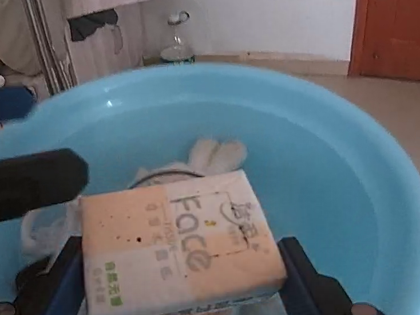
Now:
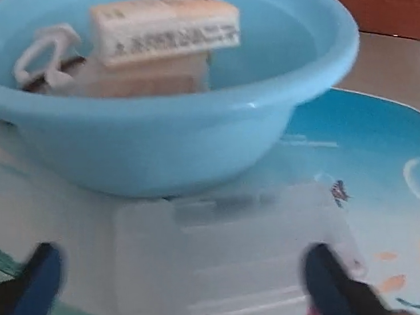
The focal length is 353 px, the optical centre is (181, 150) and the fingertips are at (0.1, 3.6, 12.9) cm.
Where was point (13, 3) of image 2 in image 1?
[25, 134]
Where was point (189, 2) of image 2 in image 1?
[214, 254]
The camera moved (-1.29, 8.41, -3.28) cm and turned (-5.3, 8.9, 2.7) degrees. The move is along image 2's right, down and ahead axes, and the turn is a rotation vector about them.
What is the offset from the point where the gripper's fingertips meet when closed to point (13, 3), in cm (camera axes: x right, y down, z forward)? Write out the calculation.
Match in image 1: (25, 134)
Lens distortion: too large to triangulate
Estimated depth ≈ 21.3 cm
Right of the camera ≈ -11.9 cm
Down from the camera ≈ -10.4 cm
Offset = (right, down, depth) − fingertips = (-11.9, -10.4, 21.3) − (0.1, 3.6, 12.9) = (-12.0, -14.0, 8.4) cm
Is that point where the fingertips would close? no
